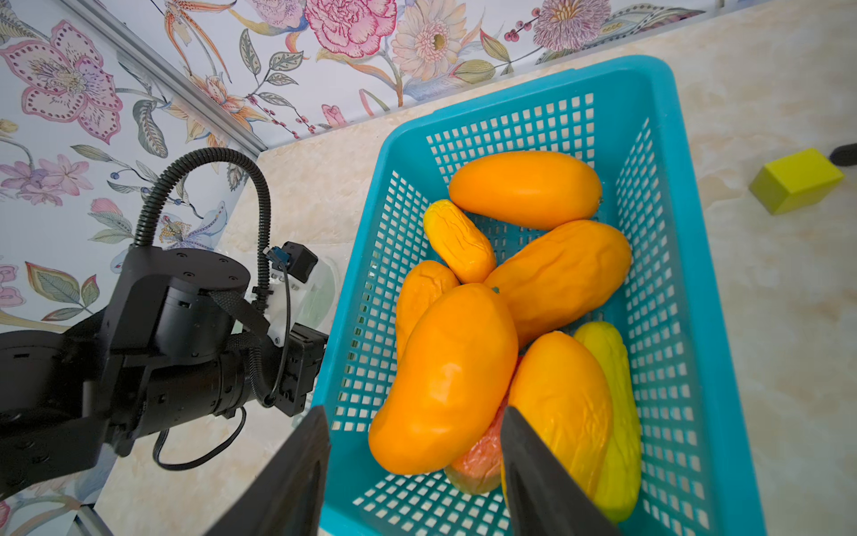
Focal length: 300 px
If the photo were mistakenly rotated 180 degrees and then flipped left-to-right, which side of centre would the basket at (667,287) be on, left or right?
Right
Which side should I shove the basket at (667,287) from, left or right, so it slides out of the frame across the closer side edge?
Left
